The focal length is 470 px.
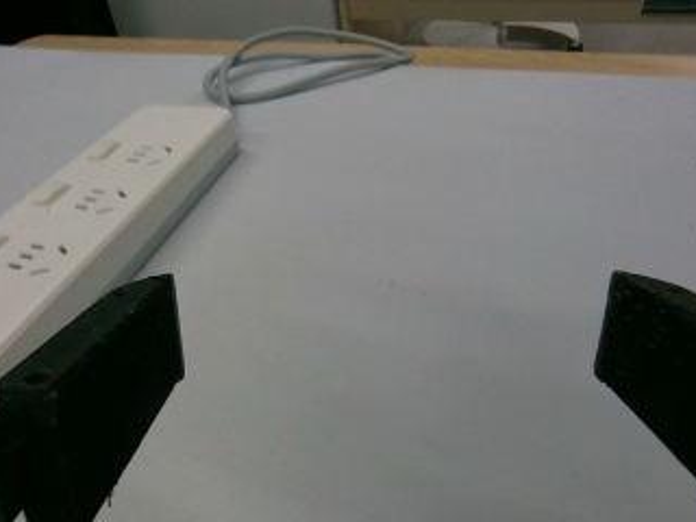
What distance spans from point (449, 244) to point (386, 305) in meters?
0.048

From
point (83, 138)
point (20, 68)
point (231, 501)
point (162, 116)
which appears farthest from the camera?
point (20, 68)

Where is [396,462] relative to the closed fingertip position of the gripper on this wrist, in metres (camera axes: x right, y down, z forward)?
(0.007, 0.058, 0.039)

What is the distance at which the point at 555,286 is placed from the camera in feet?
0.649

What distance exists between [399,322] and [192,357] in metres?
0.084

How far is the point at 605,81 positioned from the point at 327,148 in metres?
0.204

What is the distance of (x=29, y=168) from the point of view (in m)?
0.323

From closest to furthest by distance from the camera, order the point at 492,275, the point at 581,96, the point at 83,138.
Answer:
the point at 492,275 → the point at 581,96 → the point at 83,138

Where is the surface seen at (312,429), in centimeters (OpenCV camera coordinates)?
(-1.2, 5.8, 16.2)

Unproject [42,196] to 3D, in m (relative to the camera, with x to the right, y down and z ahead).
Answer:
(-0.154, -0.032, 0.237)

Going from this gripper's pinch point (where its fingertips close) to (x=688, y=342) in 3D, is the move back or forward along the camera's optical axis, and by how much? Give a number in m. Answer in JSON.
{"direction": "back", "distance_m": 0.040}

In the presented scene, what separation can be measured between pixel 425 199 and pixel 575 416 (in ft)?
0.433

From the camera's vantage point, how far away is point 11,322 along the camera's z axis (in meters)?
0.177

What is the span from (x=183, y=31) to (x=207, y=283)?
61.84 inches

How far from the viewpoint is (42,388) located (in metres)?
0.059

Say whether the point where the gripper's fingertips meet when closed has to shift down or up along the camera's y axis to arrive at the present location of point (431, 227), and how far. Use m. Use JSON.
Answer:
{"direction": "up", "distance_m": 0.023}

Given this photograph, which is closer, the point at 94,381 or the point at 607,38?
the point at 94,381

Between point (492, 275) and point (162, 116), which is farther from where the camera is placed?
point (162, 116)

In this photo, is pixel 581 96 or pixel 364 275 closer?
pixel 364 275

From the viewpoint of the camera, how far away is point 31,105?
0.407 m

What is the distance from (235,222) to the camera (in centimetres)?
25.3

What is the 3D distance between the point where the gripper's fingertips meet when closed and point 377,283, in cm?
9.7

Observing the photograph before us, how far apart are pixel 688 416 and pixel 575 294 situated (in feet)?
0.421

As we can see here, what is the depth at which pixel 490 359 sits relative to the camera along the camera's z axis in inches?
6.89

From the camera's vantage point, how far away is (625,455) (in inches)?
5.72

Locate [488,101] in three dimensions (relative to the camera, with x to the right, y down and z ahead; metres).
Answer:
(0.097, -0.110, 0.326)

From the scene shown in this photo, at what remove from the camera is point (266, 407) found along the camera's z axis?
0.170m
